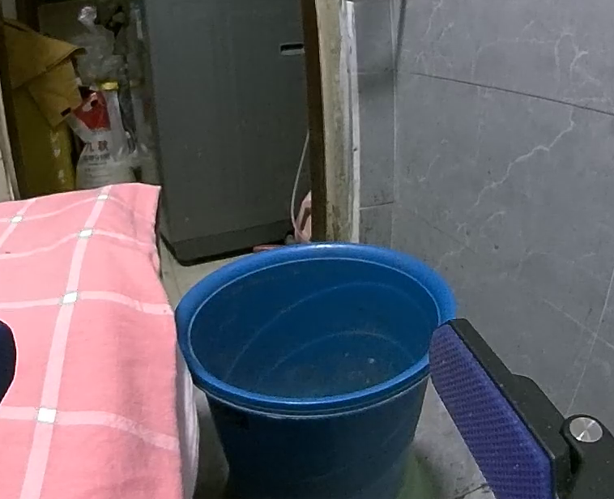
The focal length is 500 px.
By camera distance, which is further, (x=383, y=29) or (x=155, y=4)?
(x=155, y=4)

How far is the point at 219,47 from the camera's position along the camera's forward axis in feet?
3.965

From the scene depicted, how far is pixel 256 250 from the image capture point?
1.471m

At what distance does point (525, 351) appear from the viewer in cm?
77.6

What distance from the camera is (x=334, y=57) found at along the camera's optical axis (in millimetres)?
981

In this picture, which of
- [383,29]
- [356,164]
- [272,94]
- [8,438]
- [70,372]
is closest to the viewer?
[8,438]

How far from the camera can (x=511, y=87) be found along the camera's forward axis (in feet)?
2.279

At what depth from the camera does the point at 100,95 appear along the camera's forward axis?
165.3cm

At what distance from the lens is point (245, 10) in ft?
3.940

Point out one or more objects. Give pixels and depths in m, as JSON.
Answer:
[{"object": "blue bucket", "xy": [306, 365], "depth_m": 0.636}]

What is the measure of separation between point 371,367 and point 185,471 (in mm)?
374

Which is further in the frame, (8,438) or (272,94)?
(272,94)

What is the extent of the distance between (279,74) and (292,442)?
1.119 meters

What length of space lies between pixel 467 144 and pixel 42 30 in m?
1.727

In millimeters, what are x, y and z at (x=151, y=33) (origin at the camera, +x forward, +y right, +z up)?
(1116, -381, 538)

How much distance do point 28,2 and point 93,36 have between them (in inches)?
14.97

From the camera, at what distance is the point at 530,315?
75.6 cm

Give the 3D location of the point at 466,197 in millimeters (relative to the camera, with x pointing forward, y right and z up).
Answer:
(871, 291, 86)
